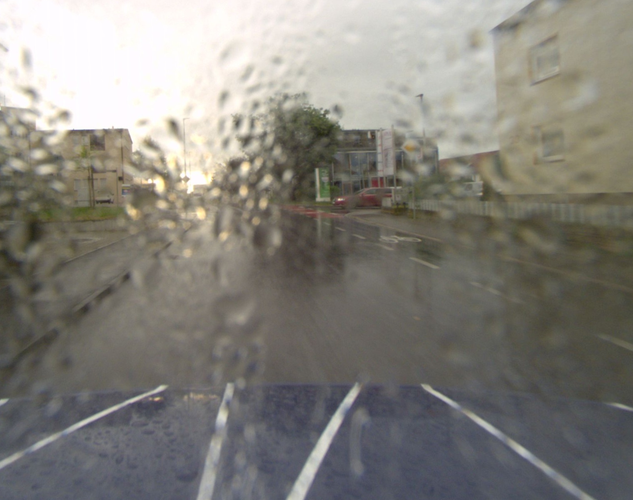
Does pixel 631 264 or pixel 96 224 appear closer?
pixel 631 264

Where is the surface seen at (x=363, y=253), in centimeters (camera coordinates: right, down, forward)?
(91, 4, 904)

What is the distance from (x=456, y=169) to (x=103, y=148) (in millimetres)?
68962

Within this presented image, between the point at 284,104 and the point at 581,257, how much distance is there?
29375mm

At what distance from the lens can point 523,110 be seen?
1535 centimetres

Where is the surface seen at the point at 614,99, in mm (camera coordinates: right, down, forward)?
(7961, -4288, 12140)

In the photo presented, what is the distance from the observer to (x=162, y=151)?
27969mm

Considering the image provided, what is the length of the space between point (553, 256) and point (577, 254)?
387 millimetres

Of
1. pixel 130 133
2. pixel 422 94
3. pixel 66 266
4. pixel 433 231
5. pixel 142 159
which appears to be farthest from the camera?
pixel 130 133

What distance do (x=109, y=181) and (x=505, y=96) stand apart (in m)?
51.7

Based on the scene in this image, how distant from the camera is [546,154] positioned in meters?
15.0

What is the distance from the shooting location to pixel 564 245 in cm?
919

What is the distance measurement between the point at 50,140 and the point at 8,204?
45582mm

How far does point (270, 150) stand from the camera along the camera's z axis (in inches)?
1321

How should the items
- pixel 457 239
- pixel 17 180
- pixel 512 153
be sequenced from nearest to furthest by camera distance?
pixel 457 239 → pixel 17 180 → pixel 512 153

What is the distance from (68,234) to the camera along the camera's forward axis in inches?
482

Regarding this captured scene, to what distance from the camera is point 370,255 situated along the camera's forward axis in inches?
341

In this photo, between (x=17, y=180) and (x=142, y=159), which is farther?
(x=142, y=159)

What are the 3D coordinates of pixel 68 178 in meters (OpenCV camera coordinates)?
(-36.59, -10.01, 48.63)

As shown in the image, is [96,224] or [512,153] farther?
[512,153]

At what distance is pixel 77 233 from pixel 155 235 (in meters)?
3.03

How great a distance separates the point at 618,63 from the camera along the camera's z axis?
1186 cm

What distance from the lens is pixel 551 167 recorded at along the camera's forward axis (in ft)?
48.1
